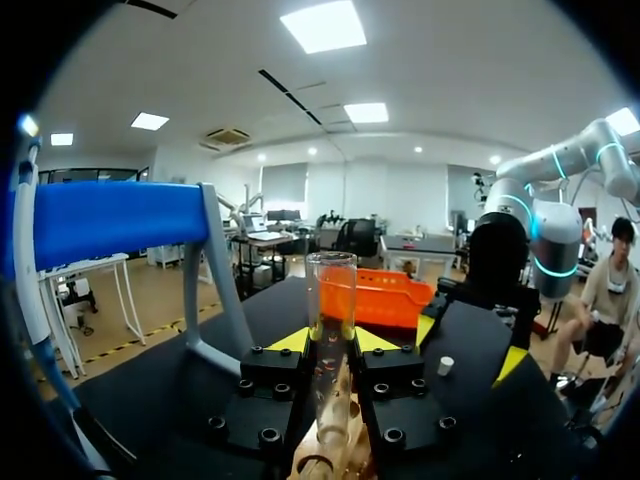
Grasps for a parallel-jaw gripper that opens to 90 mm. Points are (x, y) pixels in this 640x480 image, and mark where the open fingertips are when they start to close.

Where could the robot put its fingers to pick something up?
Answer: [[431, 360], [457, 381]]

